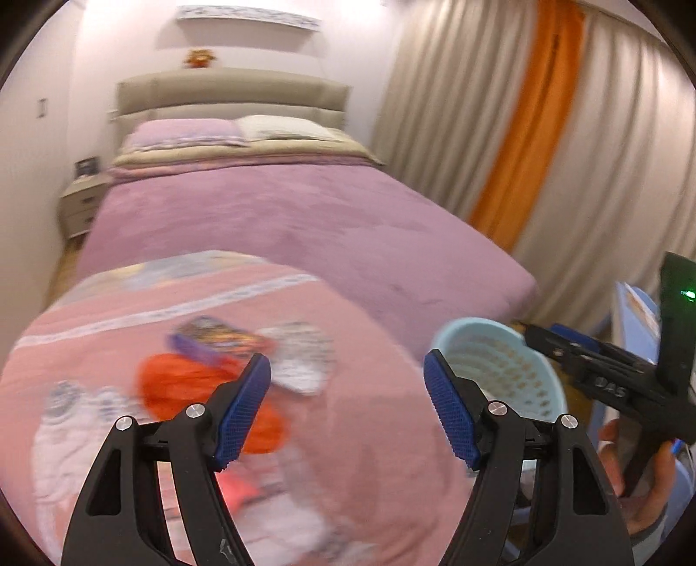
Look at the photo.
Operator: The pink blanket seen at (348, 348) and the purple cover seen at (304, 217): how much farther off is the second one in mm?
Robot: 634
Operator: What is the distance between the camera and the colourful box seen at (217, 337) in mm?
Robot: 220
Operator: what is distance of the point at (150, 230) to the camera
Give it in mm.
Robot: 673
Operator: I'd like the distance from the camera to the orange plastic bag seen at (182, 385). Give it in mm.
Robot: 165
